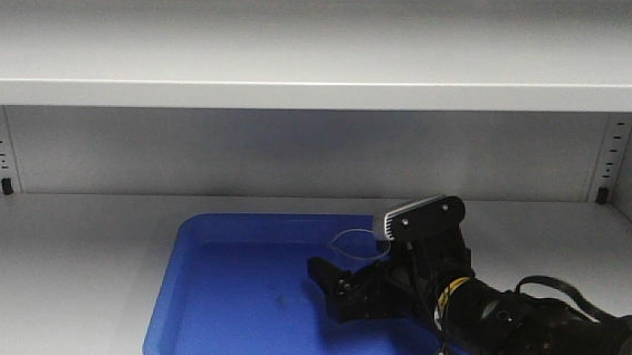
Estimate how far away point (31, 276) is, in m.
0.640
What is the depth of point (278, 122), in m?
0.776
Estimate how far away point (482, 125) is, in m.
0.772
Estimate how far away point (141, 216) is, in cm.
75.8
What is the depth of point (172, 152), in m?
0.794
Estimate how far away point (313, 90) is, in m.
0.375
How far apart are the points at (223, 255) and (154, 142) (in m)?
0.215
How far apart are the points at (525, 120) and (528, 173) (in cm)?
8.3
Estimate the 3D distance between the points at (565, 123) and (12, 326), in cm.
73.8
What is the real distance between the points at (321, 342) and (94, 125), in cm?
45.4
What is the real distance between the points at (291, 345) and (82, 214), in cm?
38.1
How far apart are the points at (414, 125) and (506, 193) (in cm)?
18.2
